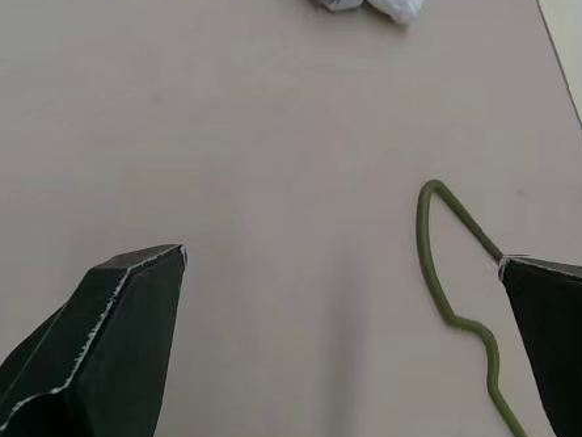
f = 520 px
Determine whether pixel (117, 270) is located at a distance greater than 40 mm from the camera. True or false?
true
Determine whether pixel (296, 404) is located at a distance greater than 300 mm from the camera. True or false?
false
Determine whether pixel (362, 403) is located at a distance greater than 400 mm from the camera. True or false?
false
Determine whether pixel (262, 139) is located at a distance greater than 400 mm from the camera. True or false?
false
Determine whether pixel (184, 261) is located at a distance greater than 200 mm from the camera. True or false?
false
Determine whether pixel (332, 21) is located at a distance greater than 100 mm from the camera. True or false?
true
